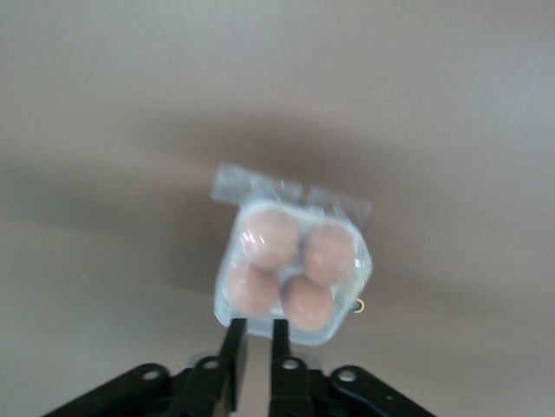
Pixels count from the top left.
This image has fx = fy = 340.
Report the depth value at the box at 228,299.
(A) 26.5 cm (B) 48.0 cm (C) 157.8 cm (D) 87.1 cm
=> A
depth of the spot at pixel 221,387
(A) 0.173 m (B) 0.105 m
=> B
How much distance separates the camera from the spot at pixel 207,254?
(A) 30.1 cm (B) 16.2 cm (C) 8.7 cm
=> A
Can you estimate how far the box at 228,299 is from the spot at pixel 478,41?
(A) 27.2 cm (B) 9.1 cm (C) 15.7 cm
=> A
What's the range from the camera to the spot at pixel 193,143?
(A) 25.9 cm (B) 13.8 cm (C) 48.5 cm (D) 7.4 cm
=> A
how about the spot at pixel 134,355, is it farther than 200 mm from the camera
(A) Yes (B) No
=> A
